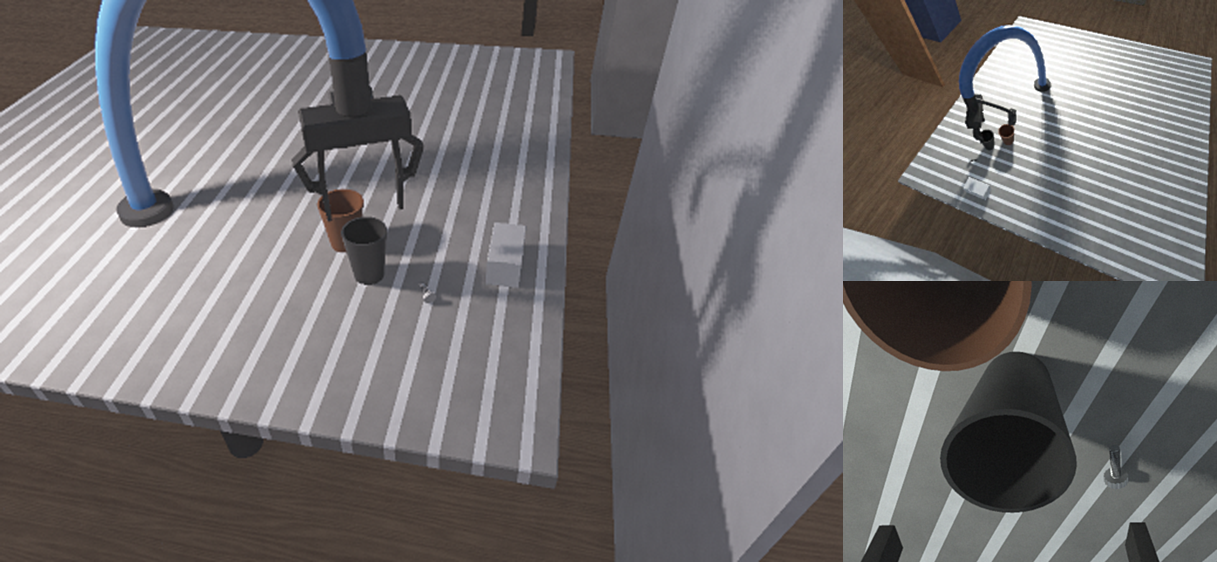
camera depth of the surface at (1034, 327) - 21.9 cm.
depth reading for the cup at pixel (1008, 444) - 22.3 cm.
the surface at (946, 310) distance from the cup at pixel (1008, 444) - 8.7 cm.
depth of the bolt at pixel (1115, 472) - 26.8 cm.
